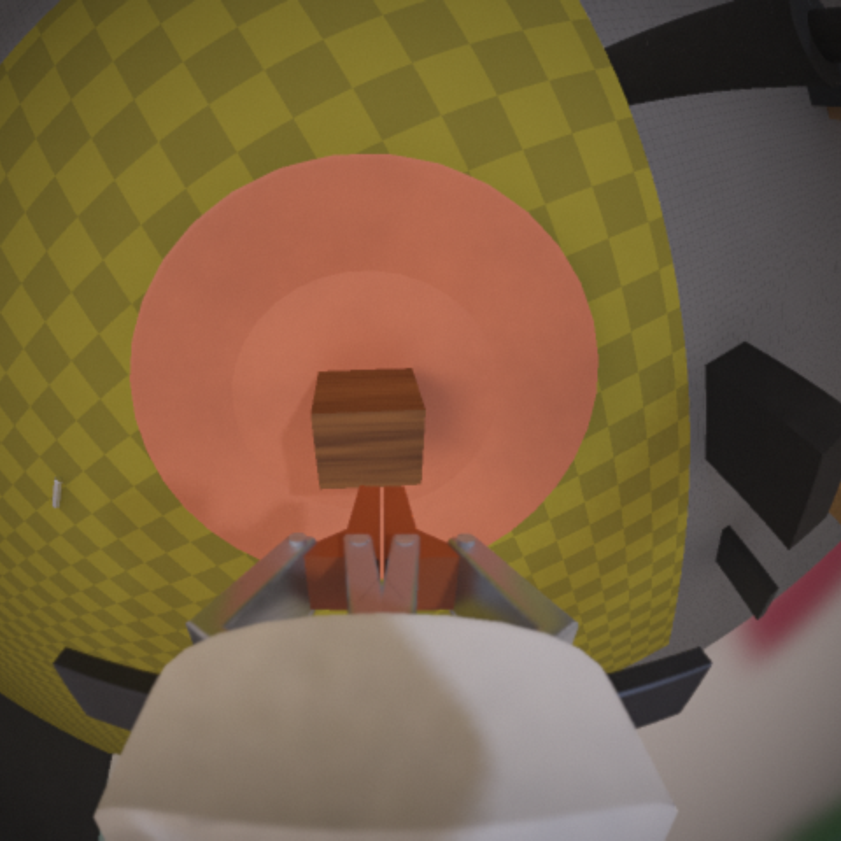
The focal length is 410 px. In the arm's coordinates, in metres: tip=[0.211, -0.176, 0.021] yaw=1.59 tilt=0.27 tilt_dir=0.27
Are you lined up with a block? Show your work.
Block: at (368, 428)
Going straight down, the gripper lands at: (373, 425)
Offset right in the picture ≈ -0.003 m
Offset up in the picture ≈ -0.001 m
Picture right, in the arm's axes = (cos(yaw), sin(yaw)) = (cos(1.59), sin(1.59)) = (-0.019, 1.000)
Picture up, in the arm's axes = (-sin(yaw), cos(yaw)) = (-1.000, -0.019)
Move = offset right · picture right + offset up · picture up = -0.003 · (-0.019, 1.000) + (-0.001) · (-1.000, -0.019) = (0.001, -0.003) m
Target = tip + move = (0.211, -0.176) + (0.001, -0.003) = (0.212, -0.179) m
Distance to move = √(0.001² + (-0.003)²) = 0.003 m
Lined up (within 0.02 m)? 0.003 < 0.02, so yes
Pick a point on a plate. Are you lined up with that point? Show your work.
Plate: at (363, 305)
Going straight down, the gripper lands at: (373, 425)
Offset right in the picture ≈ -0.003 m
Offset up in the picture ≈ 0.042 m
Picture right, in the arm's axes = (cos(yaw), sin(yaw)) = (cos(1.59), sin(1.59)) = (-0.019, 1.000)
Picture up, in the arm's axes = (-sin(yaw), cos(yaw)) = (-1.000, -0.019)
Move = offset right · picture right + offset up · picture up = -0.003 · (-0.019, 1.000) + 0.042 · (-1.000, -0.019) = (-0.042, -0.004) m
Target = tip + move = (0.211, -0.176) + (-0.042, -0.004) = (0.169, -0.180) m
Distance to move = √((-0.042)² + (-0.004)²) = 0.042 m
Lined up (within 0.02 m)? 0.042 ≥ 0.02, so no
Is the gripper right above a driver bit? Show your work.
Driver bit: at (56, 491)
Going straight down, the gripper lands at: (373, 425)
Offset right in the picture ≈ -0.247 m
Offset up in the picture ≈ -0.077 m
Picture right, in the arm's axes = (cos(yaw), sin(yaw)) = (cos(1.59), sin(1.59)) = (-0.019, 1.000)
Picture up, in the arm's axes = (-sin(yaw), cos(yaw)) = (-1.000, -0.019)
Move = offset right · picture right + offset up · picture up = -0.247 · (-0.019, 1.000) + (-0.077) · (-1.000, -0.019) = (0.082, -0.246) m
Target = tip + move = (0.211, -0.176) + (0.082, -0.246) = (0.293, -0.422) m
Distance to move = √(0.082² + (-0.246)²) = 0.259 m
Lined up (within 0.02 m)? 0.259 ≥ 0.02, so no
